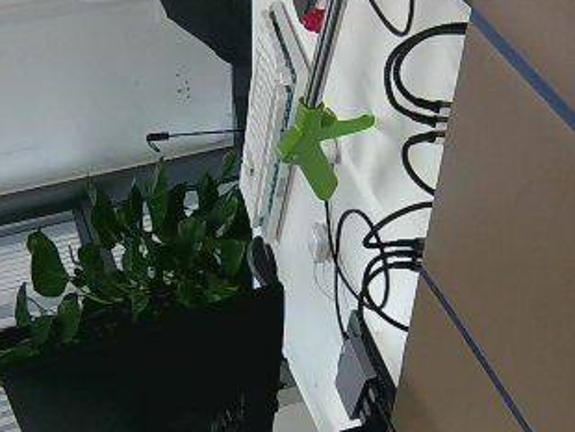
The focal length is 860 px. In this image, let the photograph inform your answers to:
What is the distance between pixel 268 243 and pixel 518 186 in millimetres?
963

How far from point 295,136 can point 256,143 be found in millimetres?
451

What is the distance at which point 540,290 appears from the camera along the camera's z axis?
1.860 ft

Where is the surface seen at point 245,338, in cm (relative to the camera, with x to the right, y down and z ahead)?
(-4.8, 14.0, 97.6)

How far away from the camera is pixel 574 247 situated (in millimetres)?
520

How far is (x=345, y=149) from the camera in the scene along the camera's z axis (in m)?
1.059

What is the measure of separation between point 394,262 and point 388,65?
0.733 feet

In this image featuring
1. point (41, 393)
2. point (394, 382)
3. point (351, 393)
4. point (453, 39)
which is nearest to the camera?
point (453, 39)

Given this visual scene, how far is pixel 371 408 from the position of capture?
1.116 m

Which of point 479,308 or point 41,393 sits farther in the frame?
point 41,393

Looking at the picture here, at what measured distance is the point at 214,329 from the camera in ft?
3.092

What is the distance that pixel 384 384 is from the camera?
108.1 cm

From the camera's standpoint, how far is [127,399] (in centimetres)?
96.6

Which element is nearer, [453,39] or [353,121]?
[453,39]

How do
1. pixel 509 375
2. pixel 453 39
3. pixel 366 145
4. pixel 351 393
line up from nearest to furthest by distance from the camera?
pixel 509 375 < pixel 453 39 < pixel 366 145 < pixel 351 393

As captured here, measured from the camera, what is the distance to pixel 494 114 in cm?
57.4

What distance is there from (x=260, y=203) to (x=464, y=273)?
760mm

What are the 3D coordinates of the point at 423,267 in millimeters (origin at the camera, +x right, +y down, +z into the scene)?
(116, 44, 732)

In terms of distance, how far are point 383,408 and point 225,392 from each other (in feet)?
0.693

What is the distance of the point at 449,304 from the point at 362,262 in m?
0.388

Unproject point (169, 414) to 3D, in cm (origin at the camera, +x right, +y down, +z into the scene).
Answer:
(-14.2, 23.8, 102.0)

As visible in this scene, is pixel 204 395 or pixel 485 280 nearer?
pixel 485 280

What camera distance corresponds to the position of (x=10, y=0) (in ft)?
11.310
